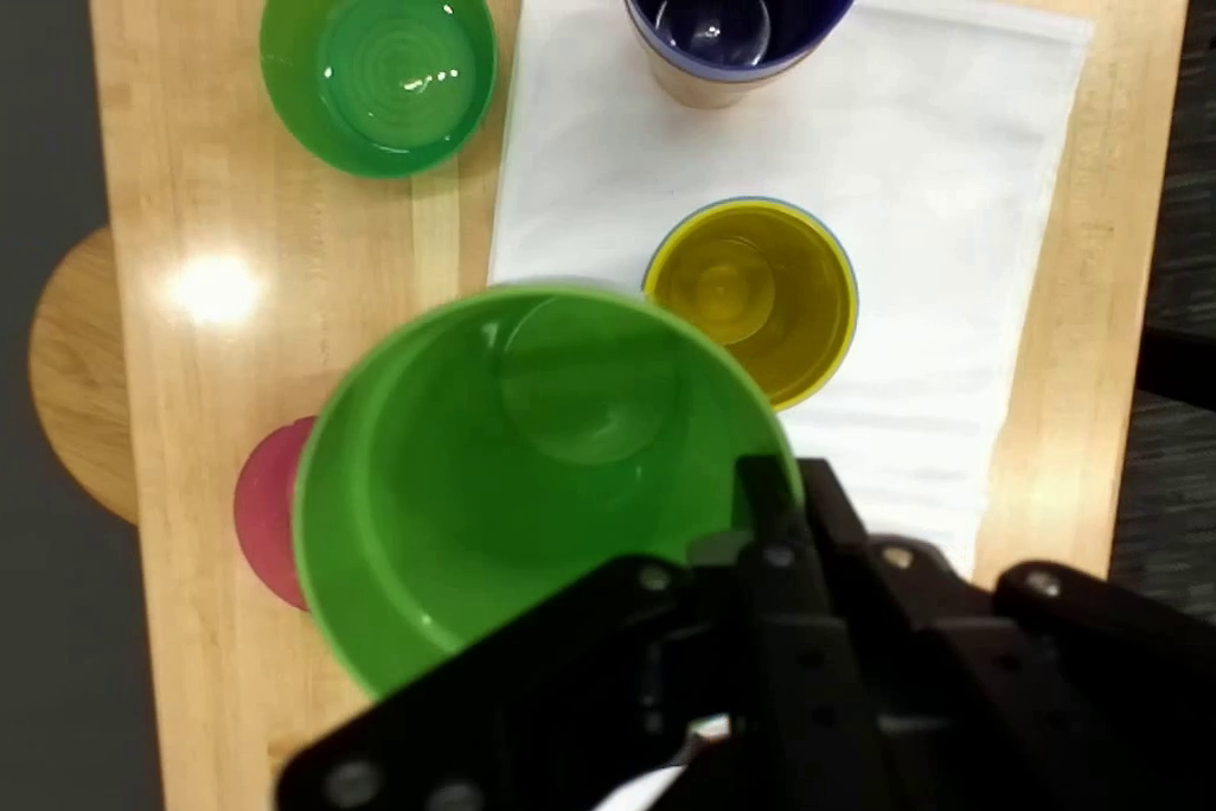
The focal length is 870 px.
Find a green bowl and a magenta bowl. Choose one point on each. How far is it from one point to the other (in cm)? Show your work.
Green bowl: at (397, 88), depth ≈ 48.3 cm
Magenta bowl: at (273, 516), depth ≈ 52.0 cm
Gap across the image ≈ 25.6 cm
Depth gap = 52.0 - 48.3 = 3.7 cm
Distance = √(gap across the image² + depth gap²) = √(25.6² + 3.7²) = 25.9 cm
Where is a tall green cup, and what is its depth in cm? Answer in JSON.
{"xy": [538, 498], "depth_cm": 24.8}
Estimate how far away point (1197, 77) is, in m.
1.41
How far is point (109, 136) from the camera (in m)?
0.50
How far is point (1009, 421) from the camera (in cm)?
51.7
